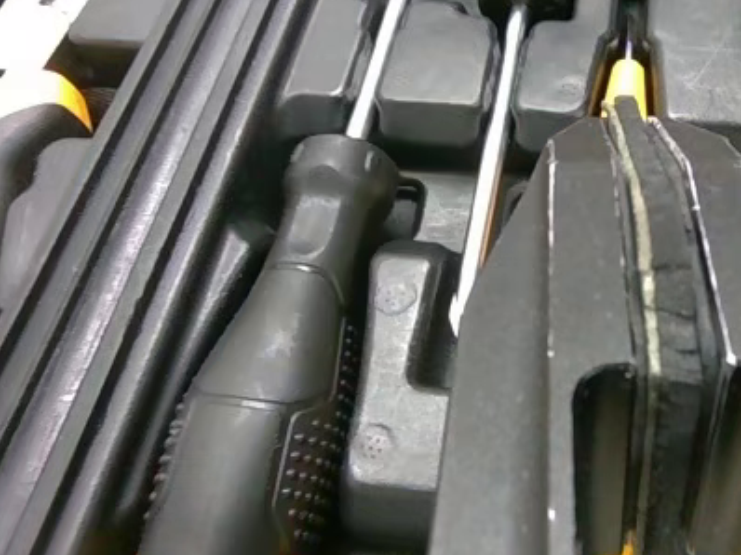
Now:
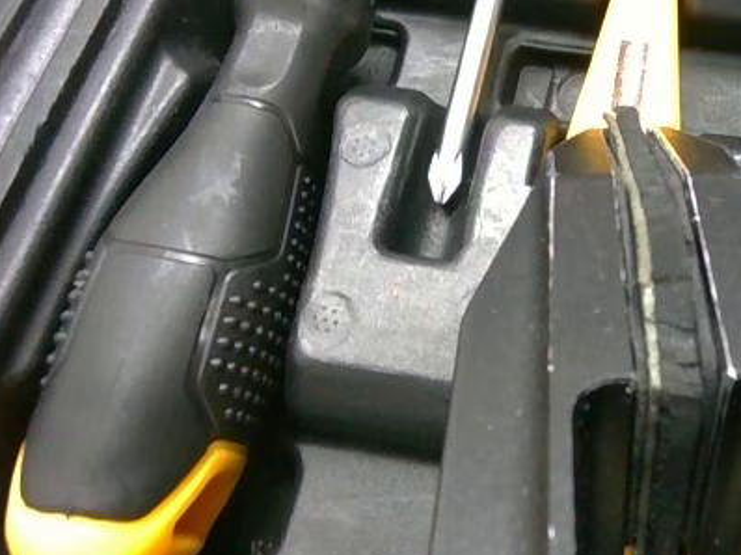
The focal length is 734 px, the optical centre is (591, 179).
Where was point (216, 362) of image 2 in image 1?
[286, 490]
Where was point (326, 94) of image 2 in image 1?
[362, 252]
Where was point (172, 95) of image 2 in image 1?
[237, 263]
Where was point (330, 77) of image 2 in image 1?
[364, 238]
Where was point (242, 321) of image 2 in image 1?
[305, 454]
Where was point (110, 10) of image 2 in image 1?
[186, 197]
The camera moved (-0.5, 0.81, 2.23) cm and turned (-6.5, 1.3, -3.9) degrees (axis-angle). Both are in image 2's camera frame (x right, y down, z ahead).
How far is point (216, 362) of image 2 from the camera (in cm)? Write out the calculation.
Same point in image 1: (286, 490)
Lens distortion: small
With the camera's turn undone = (286, 490) rotated by (6.5, -1.3, 3.9) degrees = (261, 377)
Shift in x = 261 - 216 = 45 px
Pixels from centre = 261 - 591 = -330 px
Depth = (focal length × move right - pixels from centre × move ahead) / shift = (734 × (-0.5) - (-330) × 2.23) / 45 = (-367 - (-735.9)) / 45 = 368.9 / 45 = 8.2 cm
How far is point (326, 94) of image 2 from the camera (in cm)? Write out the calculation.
Same point in image 1: (362, 252)
Lens distortion: small
With the camera's turn undone = (362, 252) rotated by (6.5, -1.3, 3.9) degrees = (343, 152)
Shift in y = 152 - 94 = 58 px
Pixels from centre = 152 - 179 = -27 px
Depth = (focal length × move down - pixels from centre × move ahead) / shift = (734 × 0.81 - (-27) × 2.23) / 58 = (594.54 - (-60.21)) / 58 = 654.75 / 58 = 11.3 cm
